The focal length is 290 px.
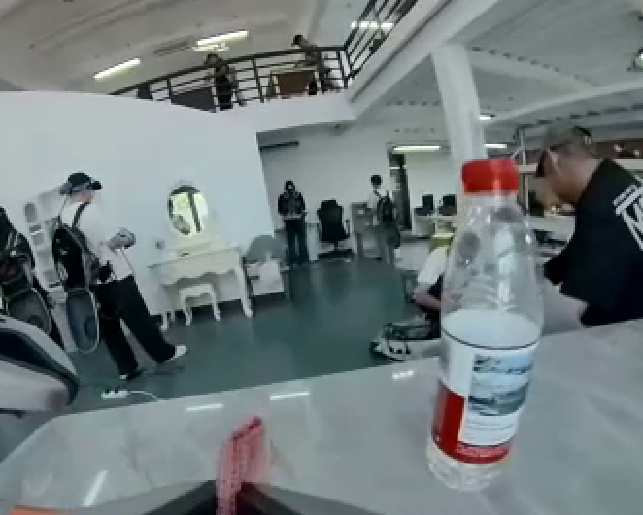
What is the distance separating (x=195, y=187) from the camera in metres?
3.096

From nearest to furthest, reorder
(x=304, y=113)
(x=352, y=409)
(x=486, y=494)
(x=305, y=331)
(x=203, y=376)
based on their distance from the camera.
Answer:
(x=486, y=494)
(x=352, y=409)
(x=203, y=376)
(x=305, y=331)
(x=304, y=113)

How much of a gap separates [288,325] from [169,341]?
3.807 feet

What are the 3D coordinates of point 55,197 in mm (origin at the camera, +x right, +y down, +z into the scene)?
(-2841, -881, 2492)

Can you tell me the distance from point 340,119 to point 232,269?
3.083 meters

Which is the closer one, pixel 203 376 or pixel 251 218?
pixel 203 376

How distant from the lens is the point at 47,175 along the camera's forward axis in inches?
94.88

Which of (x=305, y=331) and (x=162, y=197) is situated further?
(x=162, y=197)

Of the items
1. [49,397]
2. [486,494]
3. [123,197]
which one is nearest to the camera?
[49,397]

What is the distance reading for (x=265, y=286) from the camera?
3.178 meters

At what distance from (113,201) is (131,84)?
2.337 metres

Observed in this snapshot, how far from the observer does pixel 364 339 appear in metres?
2.183

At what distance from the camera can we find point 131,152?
2.834 meters

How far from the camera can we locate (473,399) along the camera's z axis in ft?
0.556

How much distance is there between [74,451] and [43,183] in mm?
3649

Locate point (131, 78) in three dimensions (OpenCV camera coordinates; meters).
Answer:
(-2.608, -2.924, 3.749)

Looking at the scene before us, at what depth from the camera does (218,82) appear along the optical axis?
14.197 feet

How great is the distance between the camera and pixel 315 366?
72.20 inches

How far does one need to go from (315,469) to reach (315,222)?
4.879 meters

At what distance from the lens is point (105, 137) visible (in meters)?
2.700

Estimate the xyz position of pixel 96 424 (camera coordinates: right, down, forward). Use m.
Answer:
(-0.288, 0.209, 0.263)

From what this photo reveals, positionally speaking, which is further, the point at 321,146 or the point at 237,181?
the point at 321,146

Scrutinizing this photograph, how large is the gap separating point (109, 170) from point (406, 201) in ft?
14.550
